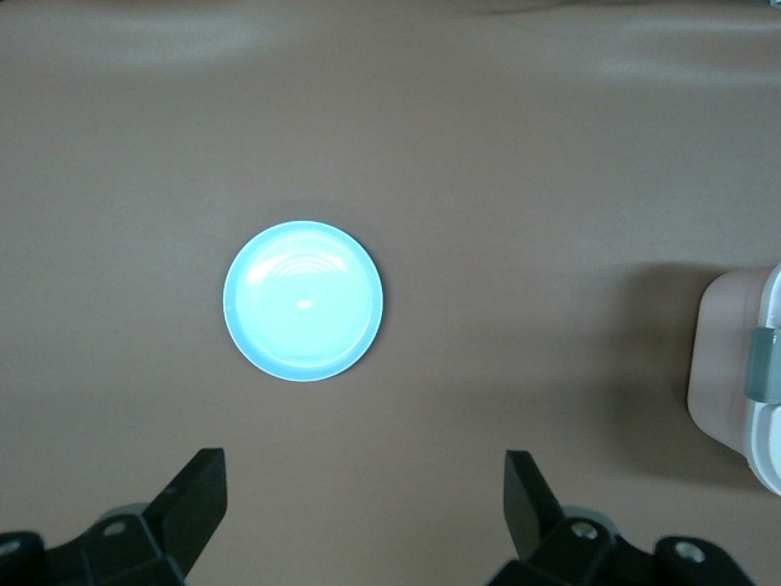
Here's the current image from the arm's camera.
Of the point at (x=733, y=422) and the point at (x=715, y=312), the point at (x=733, y=422) is higher.
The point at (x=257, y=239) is 0.019 metres above the table.
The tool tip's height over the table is 0.399 metres.
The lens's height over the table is 0.563 metres.
